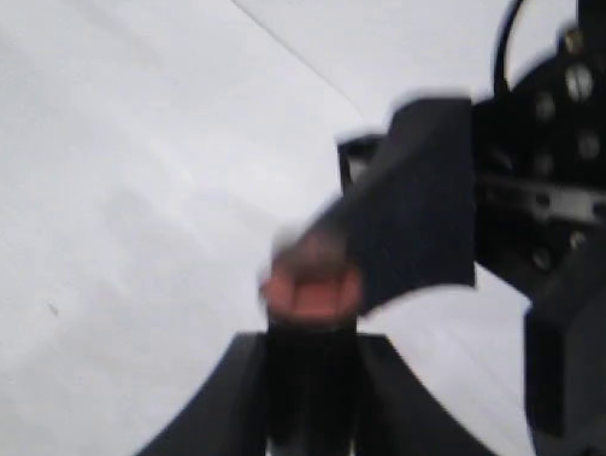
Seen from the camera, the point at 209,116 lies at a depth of 53.3 centimeters.
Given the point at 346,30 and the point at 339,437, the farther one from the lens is the point at 346,30.
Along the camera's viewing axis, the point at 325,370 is 10.5 centimeters out.
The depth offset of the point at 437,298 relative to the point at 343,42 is -22.1 centimeters.
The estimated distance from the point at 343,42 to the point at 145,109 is 32.0 centimeters.
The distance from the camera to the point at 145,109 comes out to 48.5 centimeters.
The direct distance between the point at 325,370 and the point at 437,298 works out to 40.8 centimeters.
